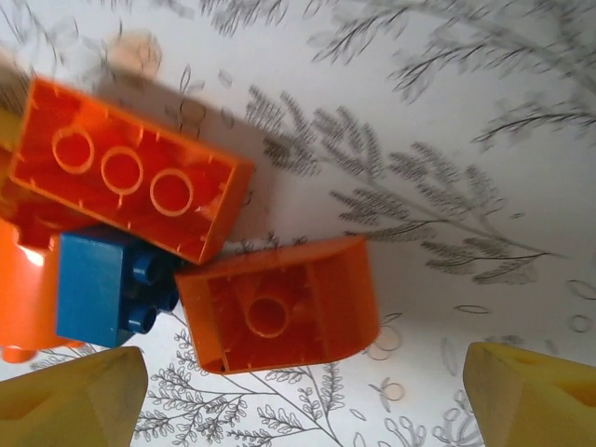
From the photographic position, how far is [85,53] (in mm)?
120

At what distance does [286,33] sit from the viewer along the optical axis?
0.112 meters

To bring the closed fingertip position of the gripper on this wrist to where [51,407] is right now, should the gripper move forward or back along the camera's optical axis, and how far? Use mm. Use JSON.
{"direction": "back", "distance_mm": 31}

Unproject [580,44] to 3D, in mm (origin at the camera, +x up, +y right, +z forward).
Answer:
(51, 80, 102)

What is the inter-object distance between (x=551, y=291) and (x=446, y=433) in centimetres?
6.1

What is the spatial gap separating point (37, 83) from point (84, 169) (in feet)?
0.086

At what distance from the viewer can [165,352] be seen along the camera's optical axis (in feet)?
0.444

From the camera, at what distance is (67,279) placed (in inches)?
3.98

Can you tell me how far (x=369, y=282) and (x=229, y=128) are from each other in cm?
6.6

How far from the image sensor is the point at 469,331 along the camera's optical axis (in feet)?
0.392

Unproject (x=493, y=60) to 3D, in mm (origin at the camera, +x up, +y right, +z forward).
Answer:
(48, 57, 106)

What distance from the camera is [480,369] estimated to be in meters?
0.087

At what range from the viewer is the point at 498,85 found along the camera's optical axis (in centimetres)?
10.7

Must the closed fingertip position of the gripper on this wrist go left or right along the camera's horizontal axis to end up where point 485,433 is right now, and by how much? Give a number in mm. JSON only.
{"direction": "right", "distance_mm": 43}

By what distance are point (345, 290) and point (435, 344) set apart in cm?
4.3

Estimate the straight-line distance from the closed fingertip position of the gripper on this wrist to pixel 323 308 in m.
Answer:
0.016

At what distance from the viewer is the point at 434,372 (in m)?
0.123

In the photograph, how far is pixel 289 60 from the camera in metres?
0.113

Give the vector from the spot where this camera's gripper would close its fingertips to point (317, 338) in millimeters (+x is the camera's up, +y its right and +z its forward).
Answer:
(2, 4, 12)

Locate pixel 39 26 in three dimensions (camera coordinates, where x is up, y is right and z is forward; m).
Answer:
(0.066, -0.088, 0.121)
